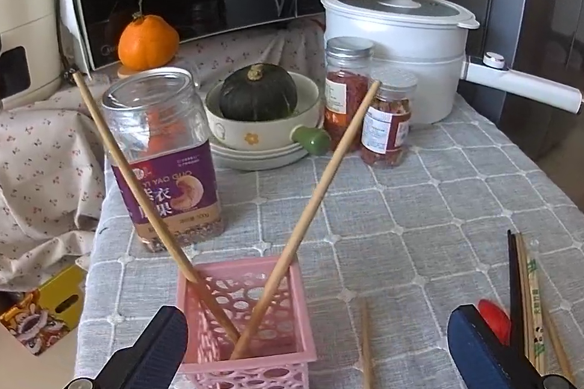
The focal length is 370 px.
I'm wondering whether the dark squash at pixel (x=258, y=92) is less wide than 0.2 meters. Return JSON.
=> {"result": true}
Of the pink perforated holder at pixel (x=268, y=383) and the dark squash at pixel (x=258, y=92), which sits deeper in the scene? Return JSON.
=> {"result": "dark squash"}
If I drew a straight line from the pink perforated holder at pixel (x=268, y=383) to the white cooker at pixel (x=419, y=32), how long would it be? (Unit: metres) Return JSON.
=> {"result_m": 0.44}
